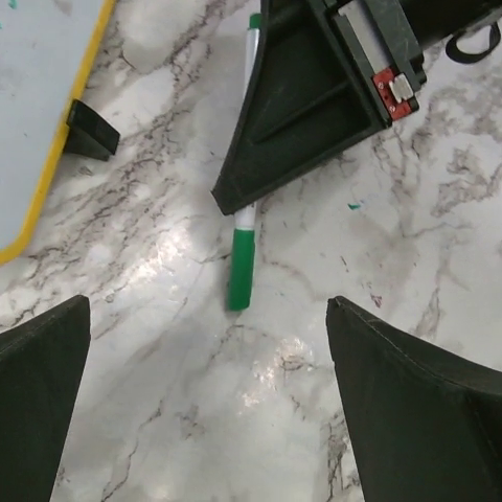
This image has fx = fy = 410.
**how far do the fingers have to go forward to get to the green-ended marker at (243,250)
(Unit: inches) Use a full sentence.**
The green-ended marker at (243,250) lies ahead of the gripper tips, along the gripper axis, by 2.1 inches.

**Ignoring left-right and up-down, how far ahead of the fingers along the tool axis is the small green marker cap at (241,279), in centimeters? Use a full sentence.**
Along the tool axis, the small green marker cap at (241,279) sits beyond the tool tip by 4.5 centimeters.

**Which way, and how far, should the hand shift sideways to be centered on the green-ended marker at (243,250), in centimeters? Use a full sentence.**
The off-center distance of the green-ended marker at (243,250) from the gripper centerline is 1.5 centimeters right.

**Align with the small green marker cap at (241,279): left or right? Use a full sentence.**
To line up with the small green marker cap at (241,279), the gripper must shift right.

